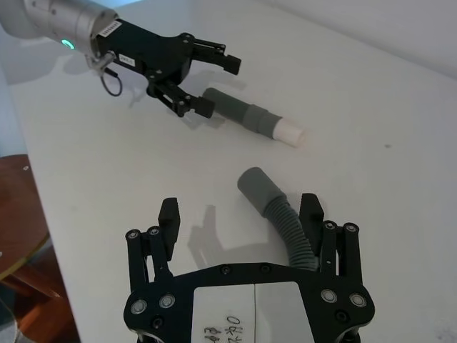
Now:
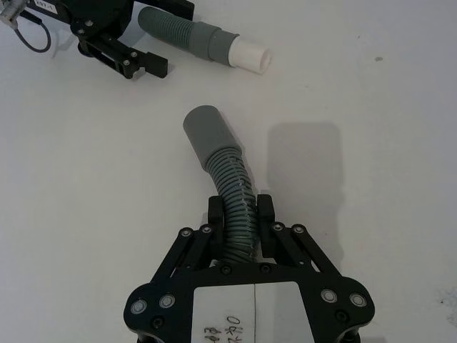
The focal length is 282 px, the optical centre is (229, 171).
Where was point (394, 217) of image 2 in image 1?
[399, 268]
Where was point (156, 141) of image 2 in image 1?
[211, 190]
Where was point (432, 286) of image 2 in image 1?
[429, 325]
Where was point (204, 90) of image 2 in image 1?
[251, 154]
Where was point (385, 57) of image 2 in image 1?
[392, 146]
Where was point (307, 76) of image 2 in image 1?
[332, 154]
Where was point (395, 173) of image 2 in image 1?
[400, 234]
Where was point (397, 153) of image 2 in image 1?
[401, 220]
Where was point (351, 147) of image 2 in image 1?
[366, 211]
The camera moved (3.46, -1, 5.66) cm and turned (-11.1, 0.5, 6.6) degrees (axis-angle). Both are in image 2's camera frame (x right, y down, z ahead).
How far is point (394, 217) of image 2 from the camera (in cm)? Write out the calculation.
In image 1: (399, 268)
Lens distortion: small
Without the rotation = (399, 268) rotated by (11.1, -0.5, -6.6) degrees = (396, 191)
Shift in y = 191 - 217 = -26 px
Pixels from centre = 191 - 171 = 20 px
Depth = (focal length * move down - pixels from centre * move ahead) / shift = (282 * (-1) - 20 * 5.66) / (-26) = (-282 - 113.2) / (-26) = -395.2 / (-26) = 15.2 cm
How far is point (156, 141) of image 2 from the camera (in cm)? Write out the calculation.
In image 1: (211, 190)
Lens distortion: small
Without the rotation = (211, 190) rotated by (11.1, -0.5, -6.6) degrees = (208, 137)
Shift in x = 208 - 156 = 52 px
Pixels from centre = 208 - 229 = -21 px
Depth = (focal length * move right - pixels from centre * move ahead) / shift = (282 * 3.46 - (-21) * 5.66) / 52 = (975.72 - (-118.86)) / 52 = 1094.58 / 52 = 21.0 cm
